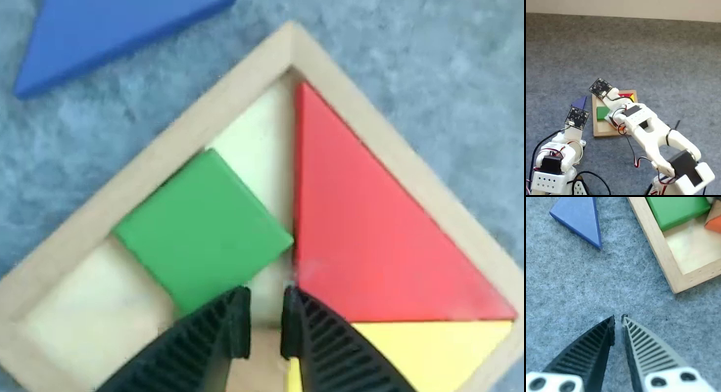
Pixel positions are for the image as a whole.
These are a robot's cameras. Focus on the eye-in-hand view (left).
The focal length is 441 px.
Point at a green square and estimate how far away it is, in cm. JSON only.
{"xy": [204, 229], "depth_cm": 11.9}
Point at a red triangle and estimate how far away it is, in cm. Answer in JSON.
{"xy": [375, 229], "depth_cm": 12.8}
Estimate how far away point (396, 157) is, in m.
0.129
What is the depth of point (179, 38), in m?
0.129
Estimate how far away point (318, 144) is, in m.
0.125
